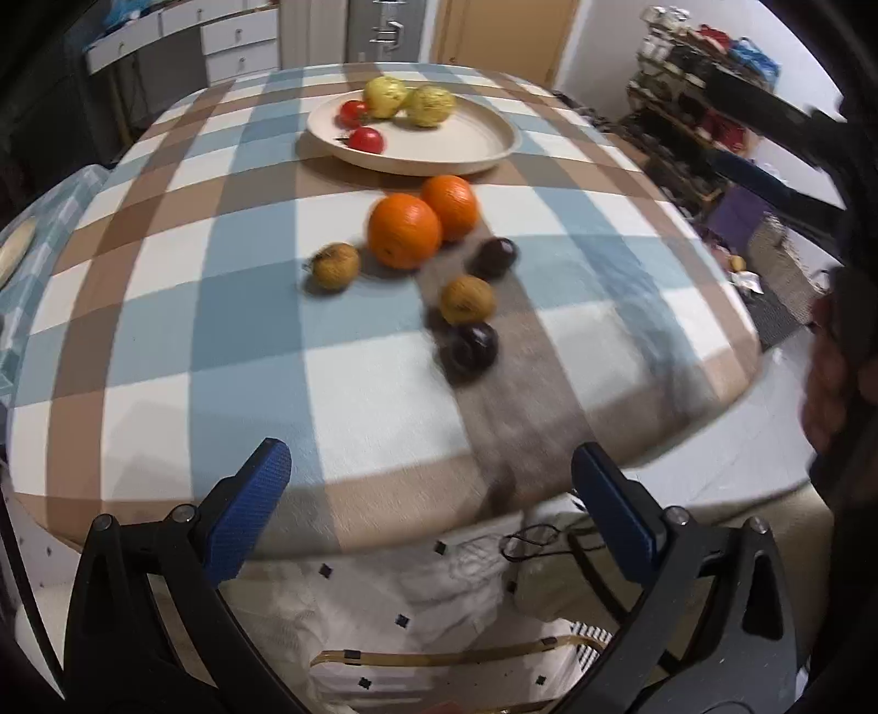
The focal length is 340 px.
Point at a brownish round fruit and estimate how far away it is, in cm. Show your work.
Location: (467, 298)
Opposite edges: (440, 302), (494, 295)
Apparent size = √((494 − 440)² + (302 − 295)²) = 54 px
Physical size ≈ 3.1 cm
Distance from the camera = focal length × physical size ÷ apparent size = 340 × 3.1 ÷ 54 = 19.5 cm
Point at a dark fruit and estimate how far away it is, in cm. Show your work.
Location: (498, 254)
Opposite edges: (479, 249), (511, 265)
Apparent size = √((511 − 479)² + (265 − 249)²) = 36 px
Physical size ≈ 2.5 cm
Distance from the camera = focal length × physical size ÷ apparent size = 340 × 2.5 ÷ 36 = 23.6 cm
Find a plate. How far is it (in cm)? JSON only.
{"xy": [473, 137], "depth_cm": 34.6}
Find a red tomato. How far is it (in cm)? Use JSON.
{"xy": [364, 140], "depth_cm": 26.5}
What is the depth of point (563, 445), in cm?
17.9
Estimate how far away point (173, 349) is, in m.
0.17
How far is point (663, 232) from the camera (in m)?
0.33
